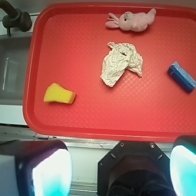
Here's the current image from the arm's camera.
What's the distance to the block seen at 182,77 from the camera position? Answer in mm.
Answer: 285 millimetres.
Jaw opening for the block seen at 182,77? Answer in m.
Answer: 0.031 metres.
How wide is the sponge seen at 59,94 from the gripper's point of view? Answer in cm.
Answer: 3.6 centimetres.
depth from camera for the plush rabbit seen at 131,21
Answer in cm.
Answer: 29.7 centimetres.
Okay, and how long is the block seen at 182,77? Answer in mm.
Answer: 73 millimetres.
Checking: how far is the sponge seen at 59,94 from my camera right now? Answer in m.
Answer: 0.289 metres.
